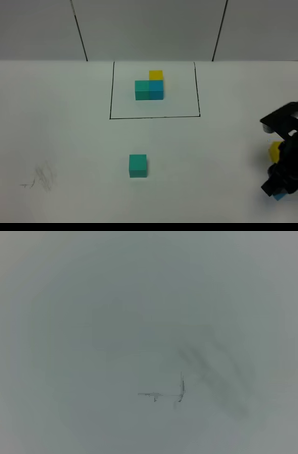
Less than 80 cm from the camera: is that where the unreadable scribble at column 182, row 394 is?
A) No
B) Yes
B
nearer the camera? the surface at column 97, row 443 or the surface at column 203, row 312
A) the surface at column 97, row 443
B) the surface at column 203, row 312
A
Depth to the surface at column 14, row 395, please.
A) 34.5 cm
B) 10.6 cm
C) 19.1 cm
D) 62.2 cm
A
closer to camera: the surface at column 190, row 365 or the surface at column 227, row 232?
A) the surface at column 190, row 365
B) the surface at column 227, row 232
A
Range to the surface at column 211, row 345?
A) 134.5 cm
B) 19.3 cm
C) 36.8 cm
D) 70.4 cm
C
